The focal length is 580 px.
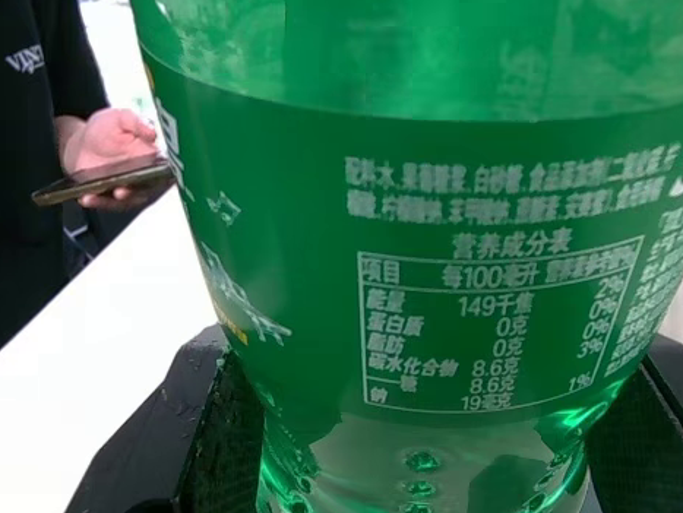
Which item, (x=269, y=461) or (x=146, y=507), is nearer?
(x=146, y=507)

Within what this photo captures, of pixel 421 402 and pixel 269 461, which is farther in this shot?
pixel 269 461

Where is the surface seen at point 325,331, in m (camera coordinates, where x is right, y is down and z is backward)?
(-0.002, 0.008, -0.059)

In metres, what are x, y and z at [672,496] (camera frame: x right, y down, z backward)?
(0.038, 0.028, -0.063)

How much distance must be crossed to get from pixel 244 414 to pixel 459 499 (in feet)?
0.100

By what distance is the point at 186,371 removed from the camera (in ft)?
0.245

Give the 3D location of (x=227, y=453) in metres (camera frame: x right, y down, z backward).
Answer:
(-0.014, 0.025, -0.072)

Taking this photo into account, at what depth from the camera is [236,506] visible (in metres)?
0.074

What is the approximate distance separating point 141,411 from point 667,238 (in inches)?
2.40

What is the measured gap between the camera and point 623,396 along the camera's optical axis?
0.073 m

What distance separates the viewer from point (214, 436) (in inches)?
2.71

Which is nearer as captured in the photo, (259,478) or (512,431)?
(512,431)

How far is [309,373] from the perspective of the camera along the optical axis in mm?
63

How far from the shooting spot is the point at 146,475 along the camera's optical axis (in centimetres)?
6.0

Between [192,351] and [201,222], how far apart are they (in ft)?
0.079

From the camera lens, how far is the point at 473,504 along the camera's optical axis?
0.241 ft

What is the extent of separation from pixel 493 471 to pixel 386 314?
0.094 feet

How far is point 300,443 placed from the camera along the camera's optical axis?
0.073 m

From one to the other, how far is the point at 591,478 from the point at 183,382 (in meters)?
0.059

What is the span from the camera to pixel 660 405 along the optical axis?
6.6 centimetres
